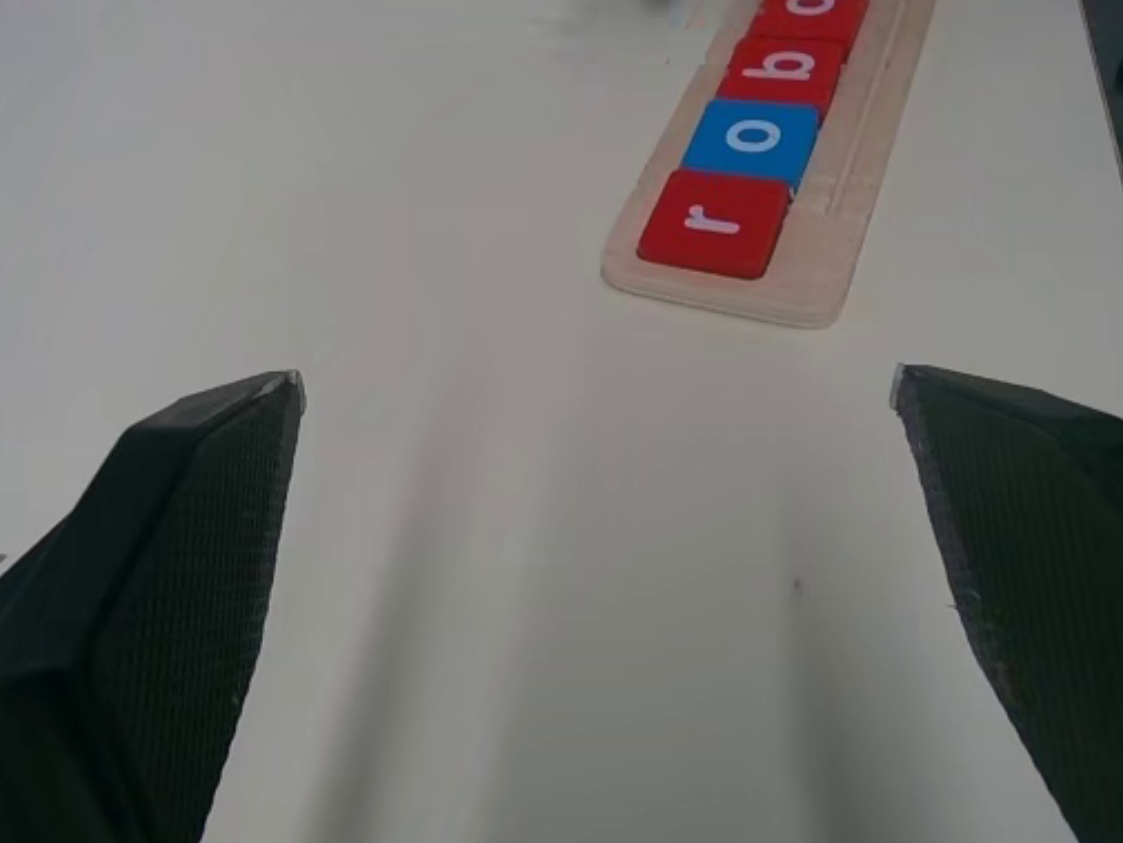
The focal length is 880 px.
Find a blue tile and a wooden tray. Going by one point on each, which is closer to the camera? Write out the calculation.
Blue tile: at (761, 141), depth: about 22.1 cm
Wooden tray: at (801, 292), depth: about 19.4 cm
Compare the depths: 19.4 < 22.1
Closer: wooden tray
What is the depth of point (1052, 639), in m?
0.074
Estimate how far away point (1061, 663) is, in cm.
7.3
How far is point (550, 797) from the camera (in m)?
0.141
